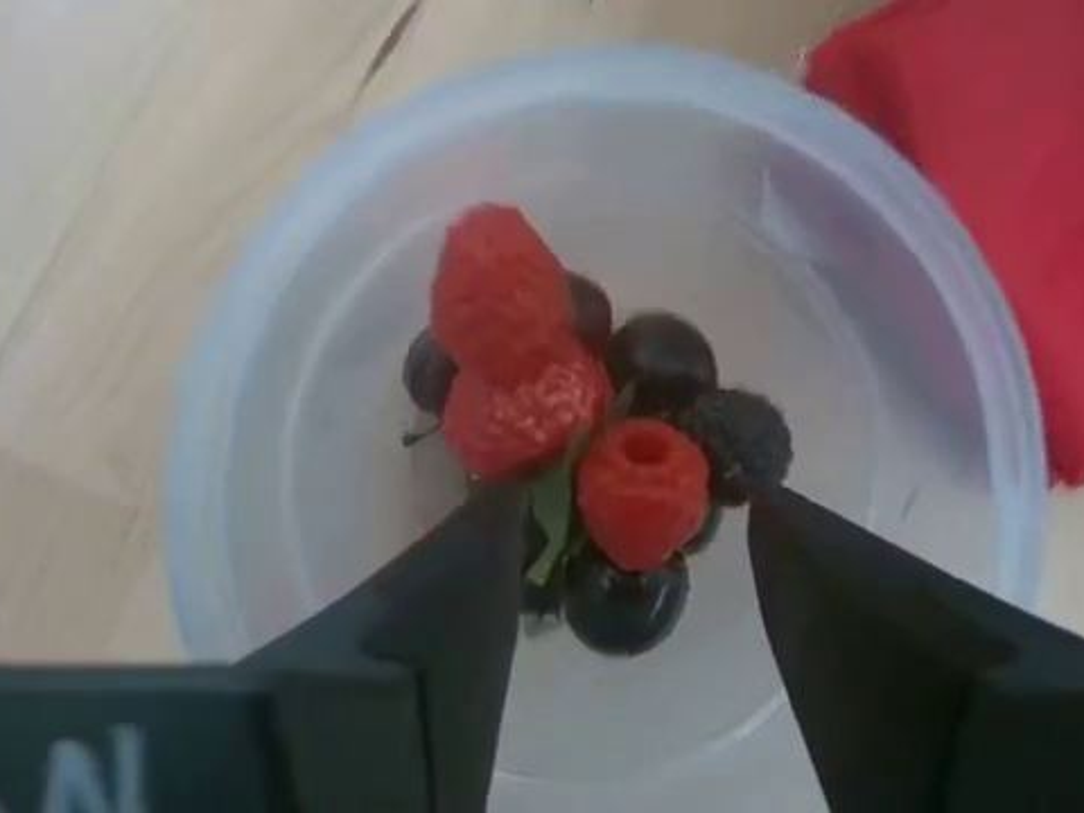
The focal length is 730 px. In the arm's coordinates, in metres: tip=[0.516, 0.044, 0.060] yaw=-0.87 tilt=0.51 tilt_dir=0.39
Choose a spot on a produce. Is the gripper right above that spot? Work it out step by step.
Produce: at (588, 452)
Going straight down, the gripper lands at: (619, 527)
Gap right in the picture ≈ -0.003 m
Gap up in the picture ≈ 0.012 m
Picture right, in the arm's axes = (cos(yaw), sin(yaw)) = (cos(-0.87), sin(-0.87)) = (0.645, -0.764)
Picture up, in the arm's axes = (-sin(yaw), cos(yaw)) = (0.764, 0.645)
Move = gap right * picture right + gap up * picture up = -0.003 * (0.645, -0.764) + 0.012 * (0.764, 0.645) = (0.007, 0.010) m
Target = tip + move = (0.516, 0.044) + (0.007, 0.010) = (0.523, 0.054) m
Distance to move = sqrt(0.007^2 + 0.010^2) = 0.012 m
Lined up (within 0.02 m)? 0.012 < 0.02, so yes
